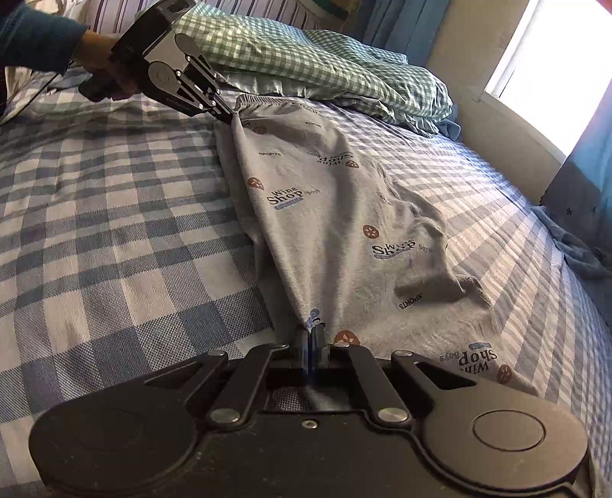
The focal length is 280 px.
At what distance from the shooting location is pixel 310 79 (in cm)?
53.2

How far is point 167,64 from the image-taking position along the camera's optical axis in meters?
0.23

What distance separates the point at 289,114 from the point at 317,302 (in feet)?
0.96

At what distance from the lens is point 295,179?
0.905 ft

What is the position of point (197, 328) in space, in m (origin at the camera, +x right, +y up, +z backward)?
(-0.062, -0.036, -0.148)

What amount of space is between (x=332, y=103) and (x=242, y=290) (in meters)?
0.61

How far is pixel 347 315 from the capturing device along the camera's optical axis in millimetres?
190

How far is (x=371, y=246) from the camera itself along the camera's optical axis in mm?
240

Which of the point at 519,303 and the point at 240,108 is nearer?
the point at 519,303

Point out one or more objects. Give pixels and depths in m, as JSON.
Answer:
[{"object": "pants", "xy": [337, 214], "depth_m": 0.254}]

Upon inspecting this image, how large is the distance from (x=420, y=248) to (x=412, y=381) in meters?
0.20

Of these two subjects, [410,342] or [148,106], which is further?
[148,106]

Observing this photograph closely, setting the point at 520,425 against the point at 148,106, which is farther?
the point at 148,106

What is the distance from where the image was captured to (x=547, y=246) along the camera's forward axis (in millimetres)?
595

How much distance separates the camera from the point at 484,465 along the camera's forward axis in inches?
1.41

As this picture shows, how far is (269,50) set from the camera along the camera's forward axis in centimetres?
46.6

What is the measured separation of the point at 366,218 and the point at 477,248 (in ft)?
0.69

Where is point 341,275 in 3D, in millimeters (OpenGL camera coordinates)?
(23, -8, -205)
